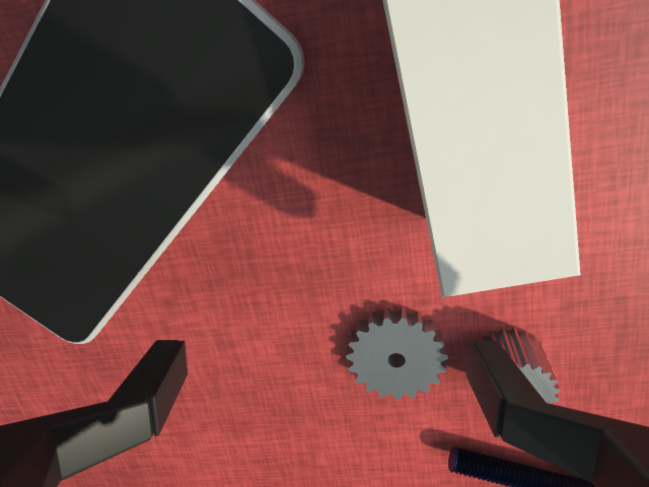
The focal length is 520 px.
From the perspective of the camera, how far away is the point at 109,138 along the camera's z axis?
6.53 inches

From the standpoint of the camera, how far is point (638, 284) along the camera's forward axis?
175mm

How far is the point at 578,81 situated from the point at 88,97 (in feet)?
0.478

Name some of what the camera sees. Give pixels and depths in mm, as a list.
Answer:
- phone [124,141]: 166 mm
- bolt [507,471]: 204 mm
- gear [404,341]: 187 mm
- box [489,138]: 111 mm

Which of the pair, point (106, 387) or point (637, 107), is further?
point (106, 387)

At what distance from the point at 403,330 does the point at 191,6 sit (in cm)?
12.3

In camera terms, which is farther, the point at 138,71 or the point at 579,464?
the point at 138,71

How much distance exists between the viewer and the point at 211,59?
152mm

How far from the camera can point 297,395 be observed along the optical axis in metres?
0.212

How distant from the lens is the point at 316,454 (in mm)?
225

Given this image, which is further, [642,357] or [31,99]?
[642,357]

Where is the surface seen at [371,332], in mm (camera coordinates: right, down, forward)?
(17, 32, 187)

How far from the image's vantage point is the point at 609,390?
0.637ft

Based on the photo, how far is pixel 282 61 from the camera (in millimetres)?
150

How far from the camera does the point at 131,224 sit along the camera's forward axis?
178mm

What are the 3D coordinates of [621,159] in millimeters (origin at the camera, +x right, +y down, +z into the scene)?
(90, -25, 159)

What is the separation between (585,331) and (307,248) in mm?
102

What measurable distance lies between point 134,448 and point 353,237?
0.146 metres
